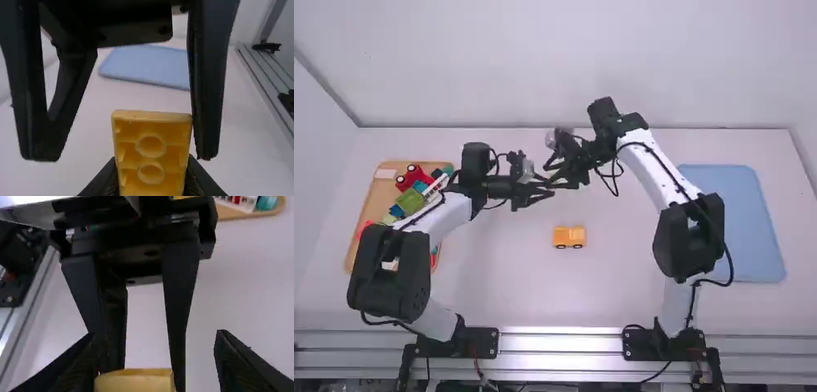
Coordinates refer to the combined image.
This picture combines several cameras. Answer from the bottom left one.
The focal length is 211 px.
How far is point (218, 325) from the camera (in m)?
0.331
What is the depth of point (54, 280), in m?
0.462
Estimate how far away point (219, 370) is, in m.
0.089
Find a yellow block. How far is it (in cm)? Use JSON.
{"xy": [135, 382], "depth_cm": 8.3}
